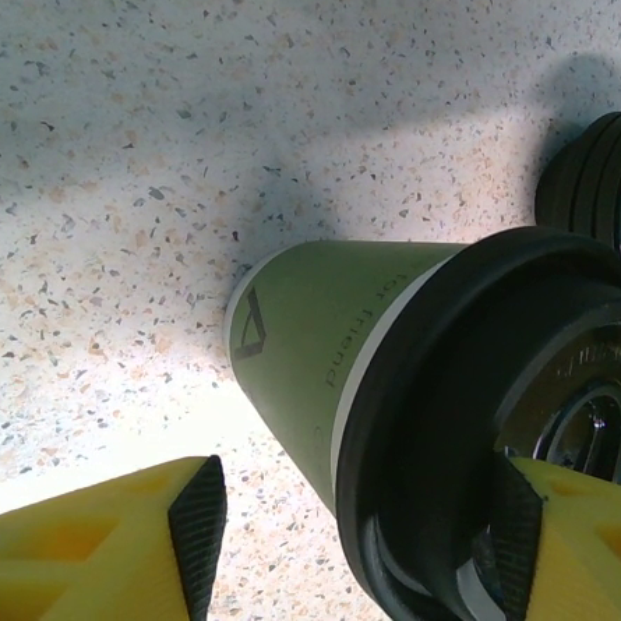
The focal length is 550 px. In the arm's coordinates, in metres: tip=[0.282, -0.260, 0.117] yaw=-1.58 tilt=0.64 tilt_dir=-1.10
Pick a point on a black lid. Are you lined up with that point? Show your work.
Black lid: pixel (600, 180)
Where the gripper would land if lowered vertically: (354, 484)
Gap right in the picture ≈ 0.165 m
Gap up in the picture ≈ 0.052 m
Picture right, in the arm's axes = (cos(yaw), sin(yaw)) = (cos(-1.58), sin(-1.58)) = (-0.009, -1.000)
Picture up, in the arm's axes = (-sin(yaw), cos(yaw)) = (1.000, -0.009)
Move = gap right × picture right + gap up × picture up = 0.165 × (-0.009, -1.000) + 0.052 × (1.000, -0.009) = (0.051, -0.165) m
Goal = tip + move = (0.282, -0.260) + (0.051, -0.165) = (0.333, -0.425) m
Distance to move = √(0.051² + (-0.165)²) = 0.173 m
Lined up (within 0.02 m)? 0.173 ≥ 0.02, so no
